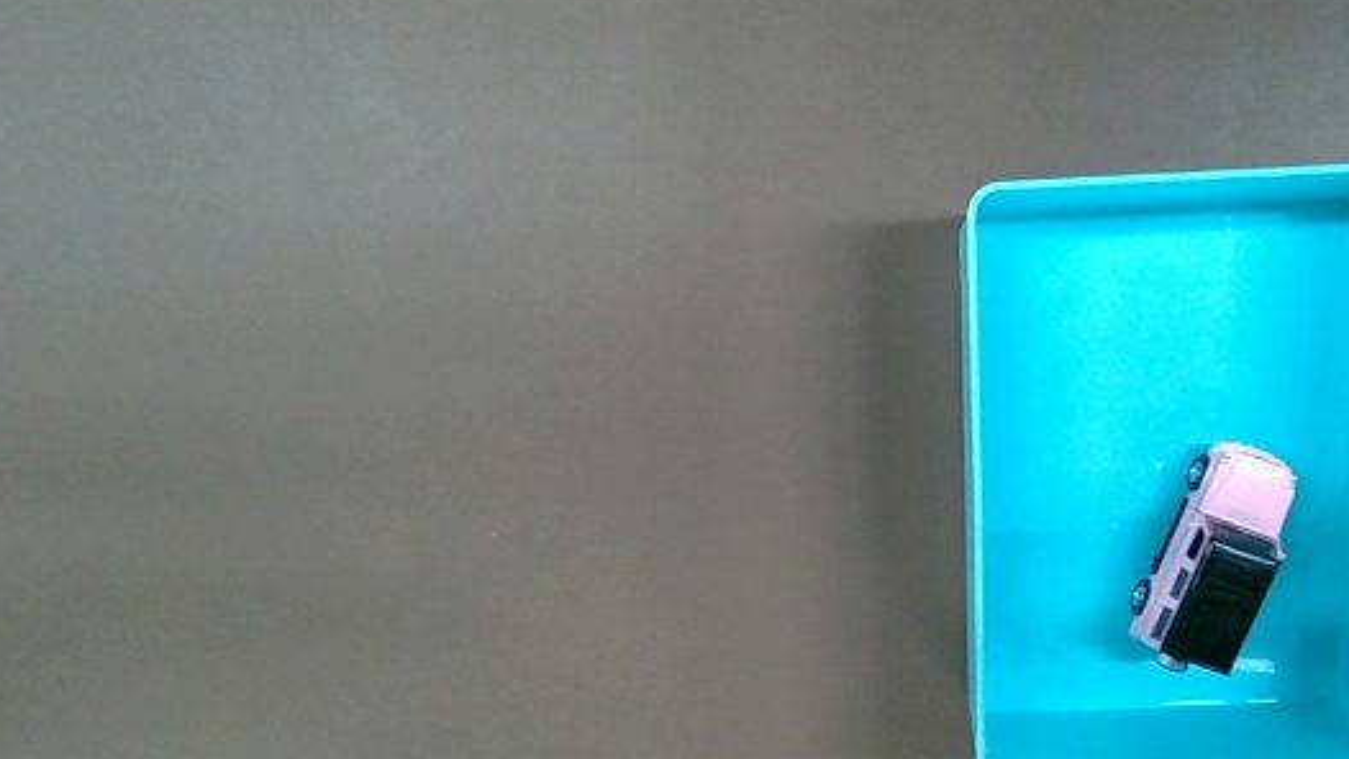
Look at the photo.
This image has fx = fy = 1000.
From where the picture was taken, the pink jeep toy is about 21 inches away.
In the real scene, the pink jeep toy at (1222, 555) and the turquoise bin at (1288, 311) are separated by 6 inches, point to point.
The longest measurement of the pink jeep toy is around 5 inches.
